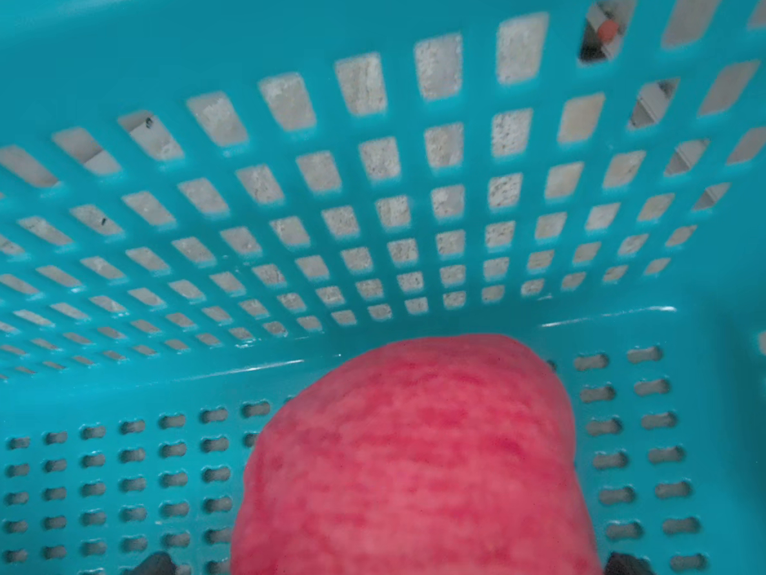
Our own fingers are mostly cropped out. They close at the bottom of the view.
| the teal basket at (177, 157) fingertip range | 86 millimetres |
